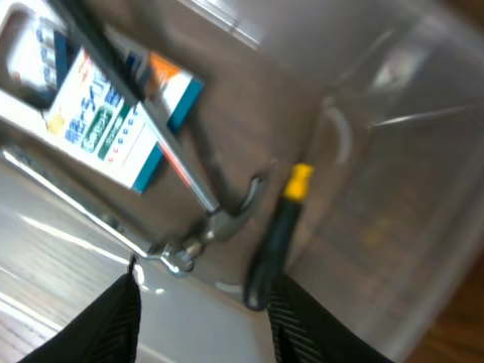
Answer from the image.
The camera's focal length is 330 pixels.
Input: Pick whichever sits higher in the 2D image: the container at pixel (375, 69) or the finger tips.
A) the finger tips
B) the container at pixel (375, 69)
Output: B
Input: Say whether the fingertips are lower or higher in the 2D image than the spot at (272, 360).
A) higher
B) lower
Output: A
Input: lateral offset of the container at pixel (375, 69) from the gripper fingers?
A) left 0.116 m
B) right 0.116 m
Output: B
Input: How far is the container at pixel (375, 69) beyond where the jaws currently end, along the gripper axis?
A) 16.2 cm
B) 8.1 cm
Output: A
